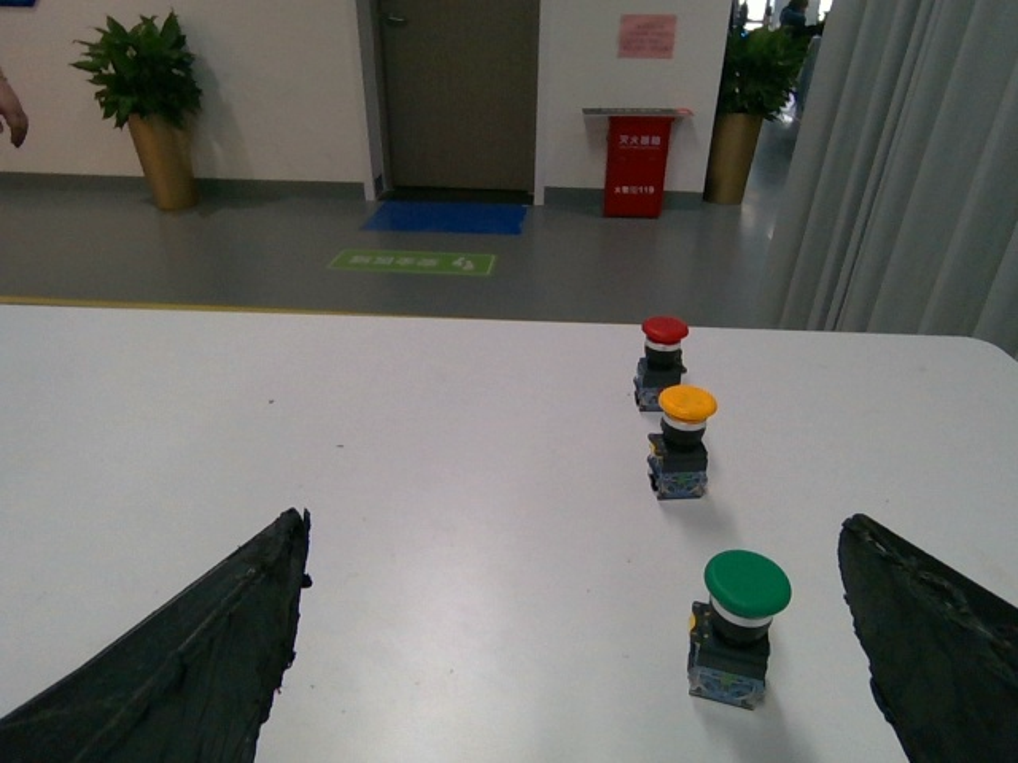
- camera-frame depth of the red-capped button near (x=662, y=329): 50.9 cm.
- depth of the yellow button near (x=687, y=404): 40.7 cm.
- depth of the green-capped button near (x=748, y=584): 27.3 cm.
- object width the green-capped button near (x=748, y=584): 3.5 cm.
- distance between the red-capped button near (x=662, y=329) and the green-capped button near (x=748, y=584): 27.1 cm.
